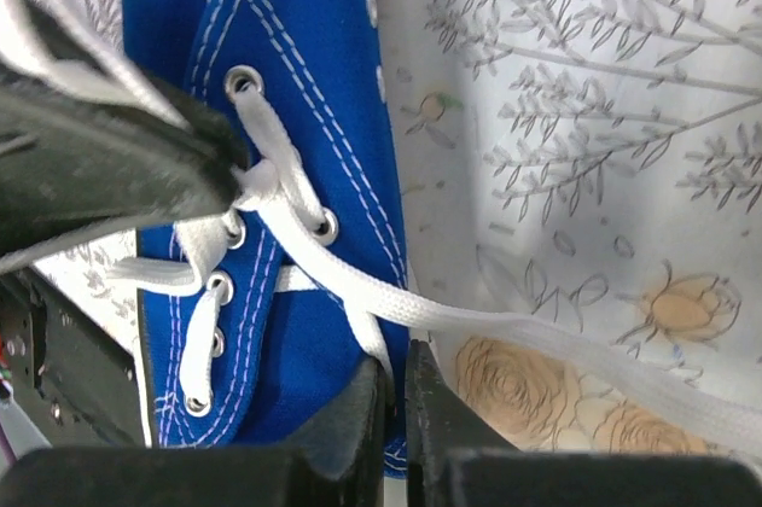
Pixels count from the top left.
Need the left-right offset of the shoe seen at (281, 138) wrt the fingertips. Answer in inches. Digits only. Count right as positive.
-1.0
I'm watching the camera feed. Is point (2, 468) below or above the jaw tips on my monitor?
below
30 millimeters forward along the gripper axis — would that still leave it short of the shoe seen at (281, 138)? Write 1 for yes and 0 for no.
0
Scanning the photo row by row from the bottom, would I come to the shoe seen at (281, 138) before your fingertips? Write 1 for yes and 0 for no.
0
